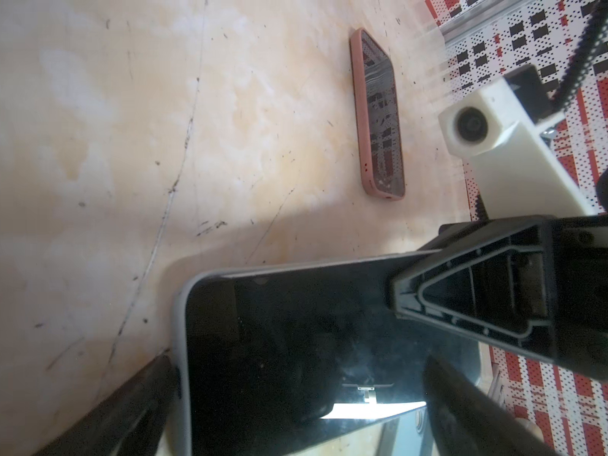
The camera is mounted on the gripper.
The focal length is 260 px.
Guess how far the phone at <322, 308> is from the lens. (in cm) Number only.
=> 11.8
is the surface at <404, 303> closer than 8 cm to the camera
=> no
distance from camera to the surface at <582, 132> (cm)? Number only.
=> 49.4
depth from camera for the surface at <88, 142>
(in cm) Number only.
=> 8.8
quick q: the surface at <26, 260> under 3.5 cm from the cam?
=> no
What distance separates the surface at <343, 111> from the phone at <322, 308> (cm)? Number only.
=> 16.3
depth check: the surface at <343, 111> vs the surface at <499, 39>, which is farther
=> surface at <499, 39>
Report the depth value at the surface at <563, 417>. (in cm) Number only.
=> 51.7
